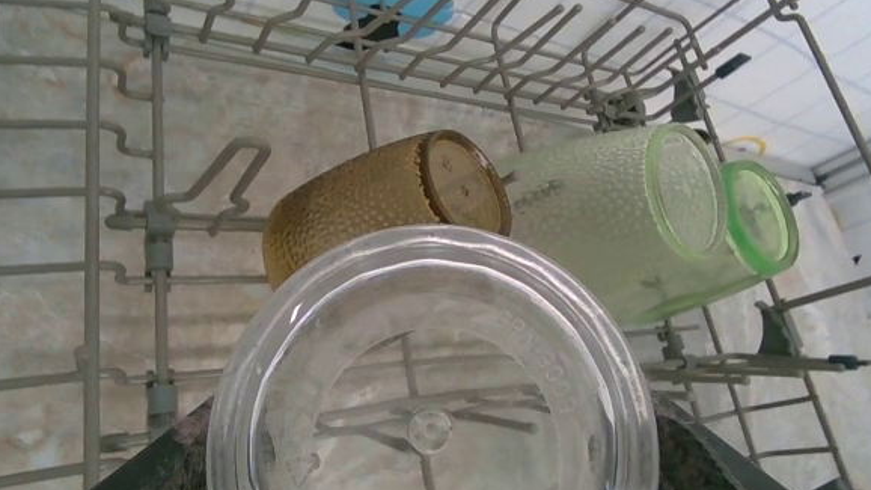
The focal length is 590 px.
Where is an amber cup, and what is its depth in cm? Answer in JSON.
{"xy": [375, 213], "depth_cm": 20.6}
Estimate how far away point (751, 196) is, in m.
0.313
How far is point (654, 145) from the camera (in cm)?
23.2
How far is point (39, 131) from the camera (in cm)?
27.0
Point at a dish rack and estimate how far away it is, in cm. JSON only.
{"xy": [158, 237], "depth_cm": 24.2}
